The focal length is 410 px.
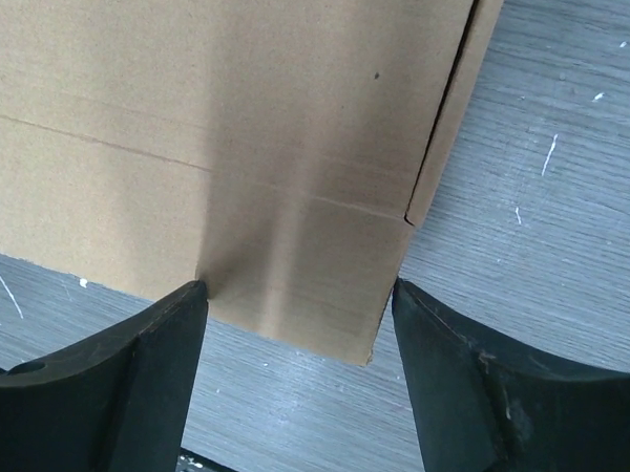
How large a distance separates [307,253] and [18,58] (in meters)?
0.111

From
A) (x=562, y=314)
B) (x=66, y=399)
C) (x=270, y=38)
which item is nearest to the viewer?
(x=66, y=399)

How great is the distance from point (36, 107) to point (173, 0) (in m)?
0.061

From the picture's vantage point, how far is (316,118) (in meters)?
0.117

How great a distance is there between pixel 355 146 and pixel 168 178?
62mm

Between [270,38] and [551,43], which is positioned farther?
[551,43]

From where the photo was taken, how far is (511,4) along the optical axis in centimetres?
14.7

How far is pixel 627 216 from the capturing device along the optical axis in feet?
0.546

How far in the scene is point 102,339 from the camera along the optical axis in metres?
0.091

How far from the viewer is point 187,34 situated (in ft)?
0.375

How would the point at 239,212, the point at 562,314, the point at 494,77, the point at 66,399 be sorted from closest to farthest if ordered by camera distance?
the point at 66,399
the point at 239,212
the point at 494,77
the point at 562,314

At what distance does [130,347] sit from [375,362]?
0.533 feet

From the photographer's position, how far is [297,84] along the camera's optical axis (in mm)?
114

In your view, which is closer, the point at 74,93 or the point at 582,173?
the point at 74,93

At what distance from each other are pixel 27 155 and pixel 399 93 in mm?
127

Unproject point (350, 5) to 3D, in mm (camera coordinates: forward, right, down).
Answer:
(104, 9, -58)

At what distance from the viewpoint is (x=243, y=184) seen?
0.130 metres

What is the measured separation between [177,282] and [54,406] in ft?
0.305

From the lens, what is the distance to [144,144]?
13.0 centimetres

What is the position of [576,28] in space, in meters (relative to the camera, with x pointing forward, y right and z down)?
(0.146, 0.092, -0.073)

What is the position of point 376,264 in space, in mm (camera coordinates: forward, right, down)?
(132, 19, 9)

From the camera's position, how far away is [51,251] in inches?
6.11

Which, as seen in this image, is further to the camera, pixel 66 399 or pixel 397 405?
pixel 397 405
